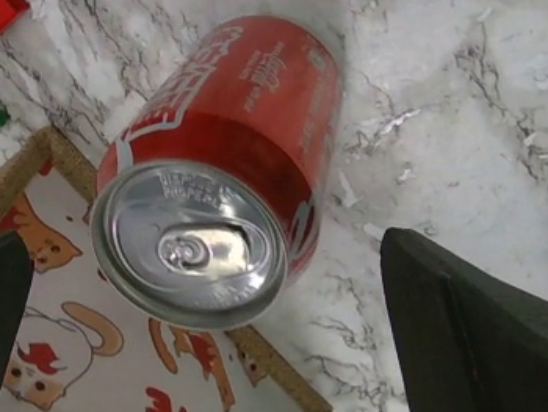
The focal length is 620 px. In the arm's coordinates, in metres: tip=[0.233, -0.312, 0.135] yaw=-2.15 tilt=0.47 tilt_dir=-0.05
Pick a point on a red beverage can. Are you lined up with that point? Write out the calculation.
Red beverage can: at (213, 182)
Going straight down, the gripper lands at: (211, 230)
Offset right in the image: about 0.001 m
Offset up in the image: about 0.014 m
Image right, in the arm's axes = (cos(yaw), sin(yaw)) = (cos(-2.15), sin(-2.15)) = (-0.547, -0.837)
Image up, in the arm's axes = (-sin(yaw), cos(yaw)) = (0.837, -0.547)
Move = offset right * image right + offset up * image up = 0.001 * (-0.547, -0.837) + 0.014 * (0.837, -0.547) = (0.011, -0.008) m
New position = tip + move = (0.233, -0.312) + (0.011, -0.008) = (0.244, -0.320) m
Distance to move = sqrt(0.011^2 + (-0.008)^2) = 0.014 m
Lined up (within 0.02 m)? 0.014 < 0.02, so yes
